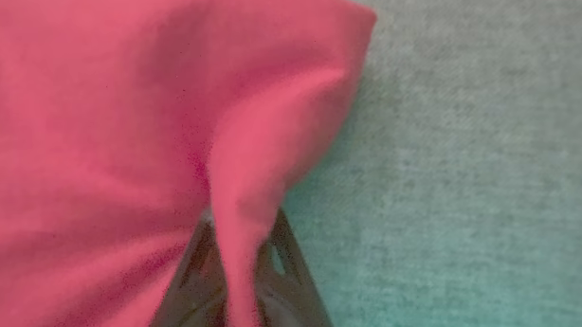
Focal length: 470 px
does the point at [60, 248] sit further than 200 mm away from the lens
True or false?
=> False.
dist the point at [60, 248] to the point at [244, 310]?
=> 42 mm.
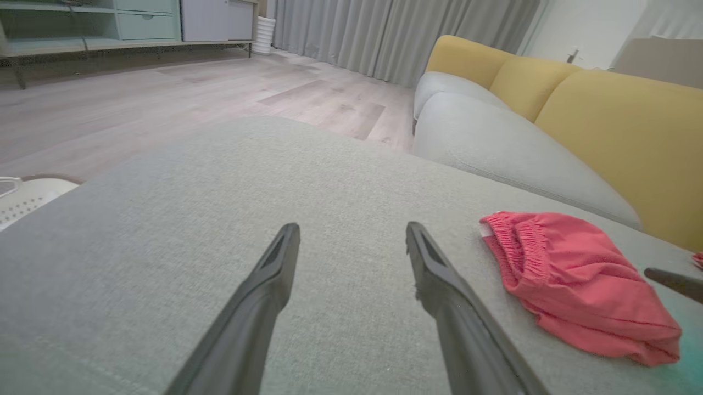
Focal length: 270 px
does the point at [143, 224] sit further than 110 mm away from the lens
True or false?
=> True.
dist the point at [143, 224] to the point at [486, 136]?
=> 854 mm.
